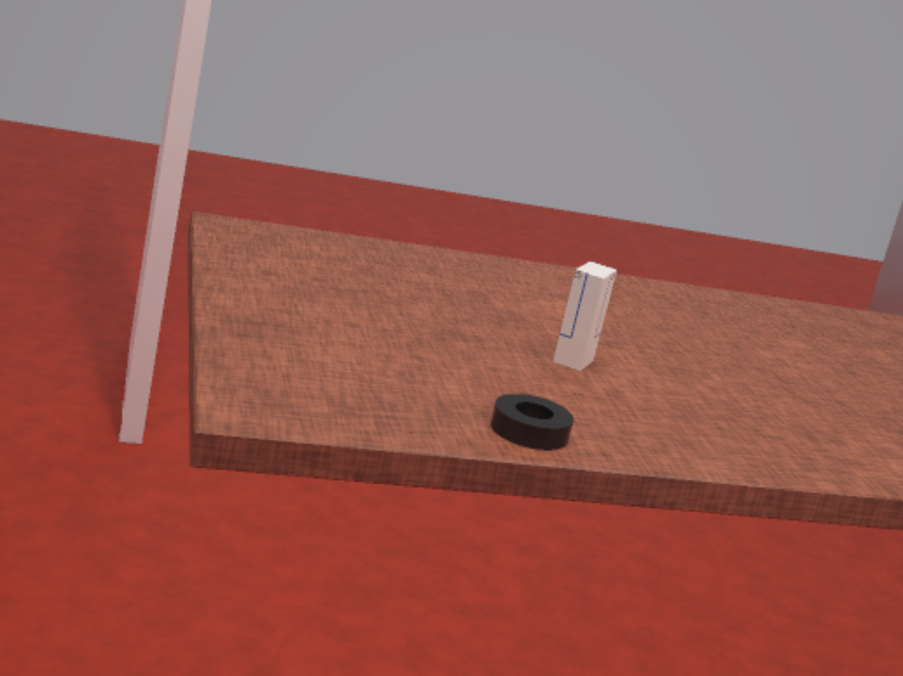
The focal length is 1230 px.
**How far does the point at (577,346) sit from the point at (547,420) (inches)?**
7.4

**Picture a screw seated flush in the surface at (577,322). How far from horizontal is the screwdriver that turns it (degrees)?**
0

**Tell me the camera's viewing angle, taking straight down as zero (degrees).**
71

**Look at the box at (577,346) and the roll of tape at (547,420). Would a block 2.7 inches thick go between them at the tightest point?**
Yes.

